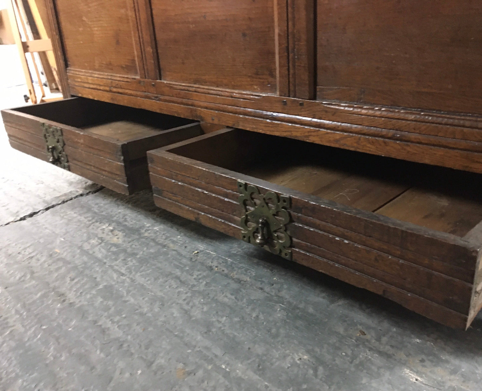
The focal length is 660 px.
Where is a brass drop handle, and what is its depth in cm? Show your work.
Location: (263, 232)
Edge pixels: (261, 246), (264, 217)
Apparent size = √((264 − 261)² + (246 − 217)²) = 29 px
Actual size ≈ 4.2 cm
Distance from the camera = focal length × actual size ÷ apparent size = 660 × 4.2 ÷ 29 = 95.6 cm
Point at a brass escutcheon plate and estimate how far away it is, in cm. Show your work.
Location: (265, 219)
Edge pixels: (240, 181), (286, 258)
Apparent size = √((286 − 240)² + (258 − 181)²) = 90 px
Actual size ≈ 12.8 cm
Distance from the camera = focal length × actual size ÷ apparent size = 660 × 12.8 ÷ 90 = 93.9 cm
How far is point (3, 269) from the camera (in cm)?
118.0
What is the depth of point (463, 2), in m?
0.798
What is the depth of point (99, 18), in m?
1.351
